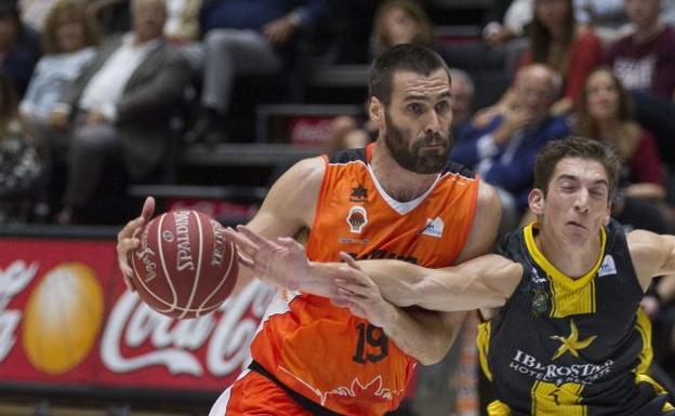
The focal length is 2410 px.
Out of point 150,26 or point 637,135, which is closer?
point 637,135

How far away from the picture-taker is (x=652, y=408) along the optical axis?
9148mm

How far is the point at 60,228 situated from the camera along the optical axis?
1557 centimetres

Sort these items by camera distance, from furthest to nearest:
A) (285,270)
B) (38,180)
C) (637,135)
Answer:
1. (38,180)
2. (637,135)
3. (285,270)

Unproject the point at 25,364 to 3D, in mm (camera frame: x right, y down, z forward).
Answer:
(-1961, 986, 15156)

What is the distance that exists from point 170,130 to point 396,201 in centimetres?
962

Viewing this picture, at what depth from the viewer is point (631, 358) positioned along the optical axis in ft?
29.7

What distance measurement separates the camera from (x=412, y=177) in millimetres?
8820

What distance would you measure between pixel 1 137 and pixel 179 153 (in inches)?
68.8

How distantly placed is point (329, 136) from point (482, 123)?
364cm

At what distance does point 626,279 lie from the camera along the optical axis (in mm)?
8789

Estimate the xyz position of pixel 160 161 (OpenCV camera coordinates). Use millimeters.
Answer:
(-1335, -351, 18203)

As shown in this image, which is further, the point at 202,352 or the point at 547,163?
the point at 202,352

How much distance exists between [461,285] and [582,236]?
463 millimetres

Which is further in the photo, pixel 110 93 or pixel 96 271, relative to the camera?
pixel 110 93

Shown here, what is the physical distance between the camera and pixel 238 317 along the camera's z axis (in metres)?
14.6

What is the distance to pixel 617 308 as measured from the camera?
879cm

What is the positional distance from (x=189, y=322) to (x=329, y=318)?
6.03 m

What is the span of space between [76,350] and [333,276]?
23.8ft

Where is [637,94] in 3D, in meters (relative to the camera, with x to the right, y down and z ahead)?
(1.90, -0.72, 15.30)

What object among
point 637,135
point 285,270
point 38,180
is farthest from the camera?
point 38,180

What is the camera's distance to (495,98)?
671 inches

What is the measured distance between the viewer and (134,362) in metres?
14.8
